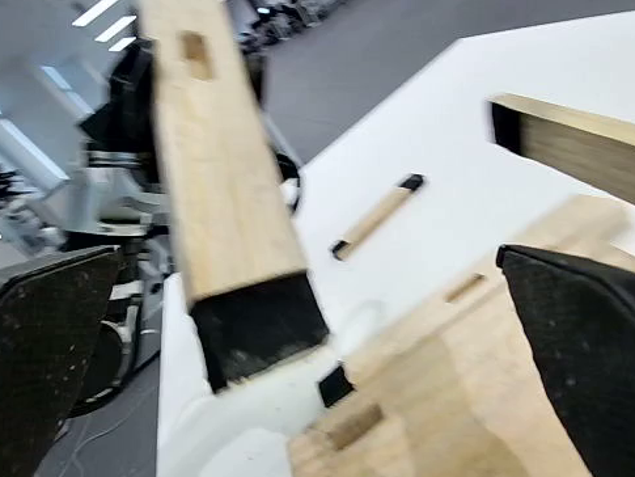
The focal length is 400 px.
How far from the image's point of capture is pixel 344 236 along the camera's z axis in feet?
1.480

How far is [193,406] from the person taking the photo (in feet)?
1.354

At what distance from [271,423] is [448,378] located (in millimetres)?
161

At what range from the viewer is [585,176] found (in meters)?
0.125

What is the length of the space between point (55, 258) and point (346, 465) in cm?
22.4

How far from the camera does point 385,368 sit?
0.280m

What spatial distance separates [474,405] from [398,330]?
0.082m

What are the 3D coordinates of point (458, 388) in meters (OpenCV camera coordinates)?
(0.083, 0.088, 0.235)

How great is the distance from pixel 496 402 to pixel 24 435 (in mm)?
217

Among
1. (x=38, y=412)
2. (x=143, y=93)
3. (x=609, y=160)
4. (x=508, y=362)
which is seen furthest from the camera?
(x=508, y=362)

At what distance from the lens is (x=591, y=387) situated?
0.218ft

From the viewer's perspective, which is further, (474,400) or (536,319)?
(474,400)

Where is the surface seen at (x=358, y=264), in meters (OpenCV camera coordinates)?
(0.043, 0.027, 0.420)

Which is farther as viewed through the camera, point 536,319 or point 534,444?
point 534,444

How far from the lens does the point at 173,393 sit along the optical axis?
0.452 meters

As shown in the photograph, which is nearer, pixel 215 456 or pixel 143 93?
pixel 143 93

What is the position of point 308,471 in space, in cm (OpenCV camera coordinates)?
(-0.6, 15.0, 26.0)

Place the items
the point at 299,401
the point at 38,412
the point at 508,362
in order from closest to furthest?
the point at 38,412 < the point at 508,362 < the point at 299,401

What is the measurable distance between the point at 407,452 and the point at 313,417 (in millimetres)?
102

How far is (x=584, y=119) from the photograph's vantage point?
0.119 m

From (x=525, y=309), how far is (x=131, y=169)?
0.224 meters

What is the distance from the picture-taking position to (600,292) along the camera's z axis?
64 mm

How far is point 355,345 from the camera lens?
1.111 ft
